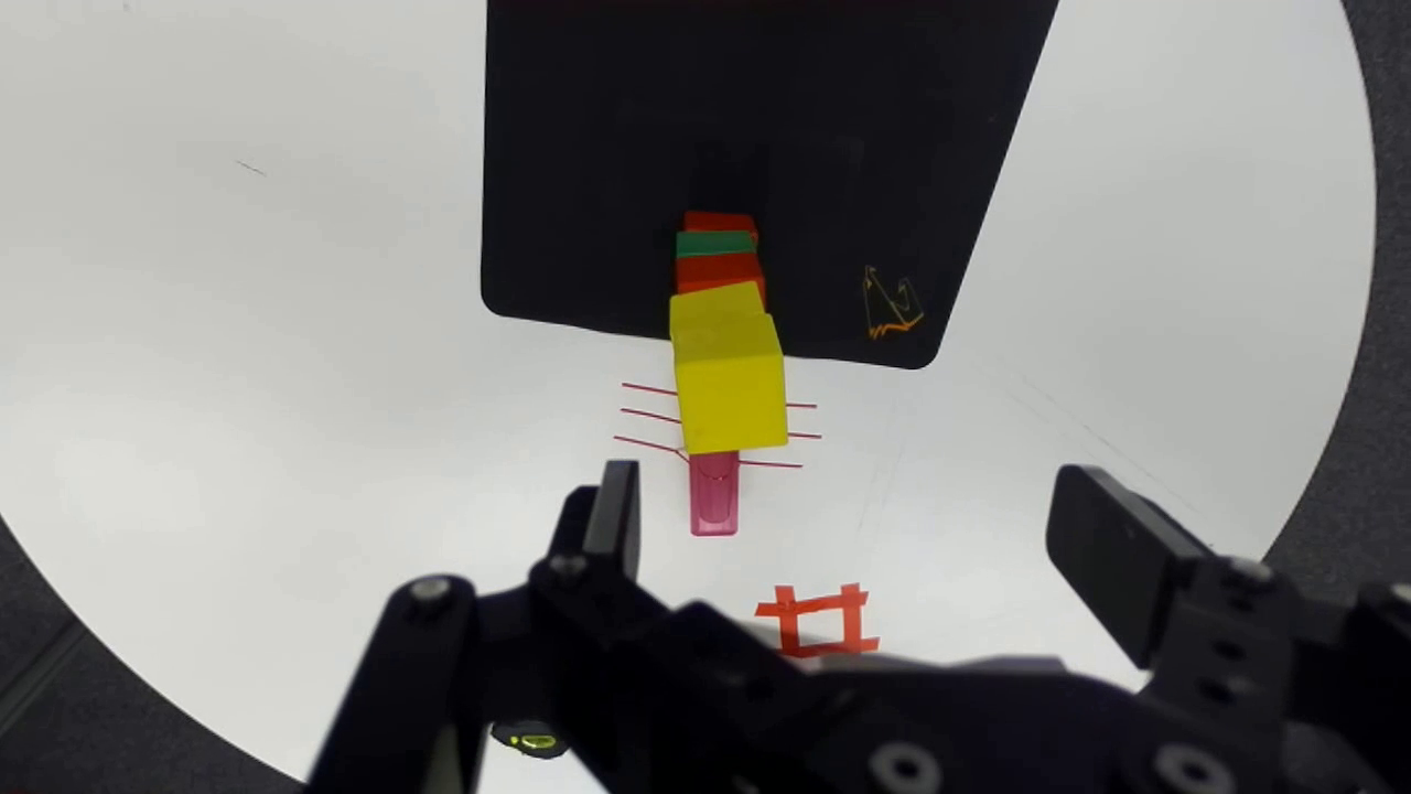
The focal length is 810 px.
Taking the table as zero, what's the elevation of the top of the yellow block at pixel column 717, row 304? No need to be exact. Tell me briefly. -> It reaches 21 centimeters.
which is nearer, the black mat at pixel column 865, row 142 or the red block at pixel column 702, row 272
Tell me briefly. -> Looks like the red block.
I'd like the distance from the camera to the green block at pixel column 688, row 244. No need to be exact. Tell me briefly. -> 50 centimeters or so.
